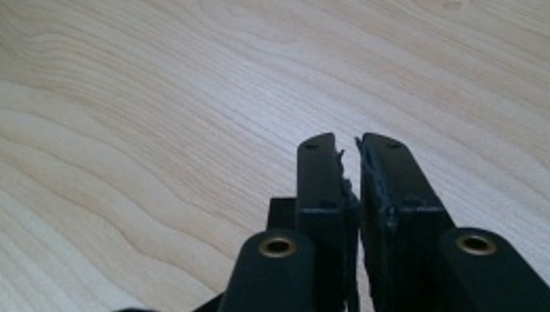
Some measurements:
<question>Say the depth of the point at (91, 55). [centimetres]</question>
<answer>25.8 cm</answer>
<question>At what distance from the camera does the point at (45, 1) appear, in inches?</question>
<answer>11.4 in</answer>
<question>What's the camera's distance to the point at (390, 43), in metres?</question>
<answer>0.226 m</answer>
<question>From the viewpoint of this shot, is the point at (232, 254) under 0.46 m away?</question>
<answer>yep</answer>
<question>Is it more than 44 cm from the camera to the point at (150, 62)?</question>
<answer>nope</answer>
